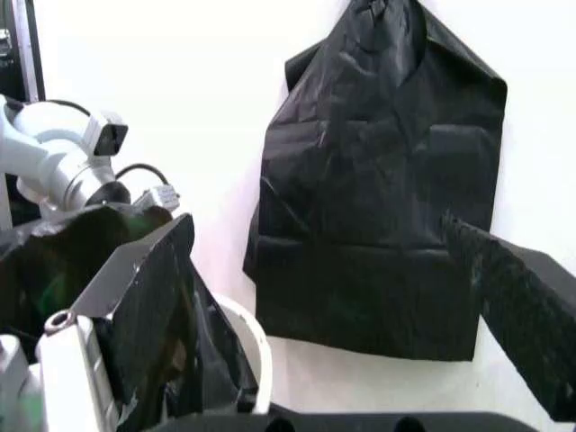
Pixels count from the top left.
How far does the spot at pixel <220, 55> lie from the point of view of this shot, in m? It's about 0.477 m away.
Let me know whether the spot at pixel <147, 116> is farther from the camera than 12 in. yes
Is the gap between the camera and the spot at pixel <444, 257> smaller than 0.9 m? yes
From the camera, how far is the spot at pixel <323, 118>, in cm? 38.5 cm or so.
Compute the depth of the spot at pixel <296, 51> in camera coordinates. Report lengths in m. Roughly 0.427 m.
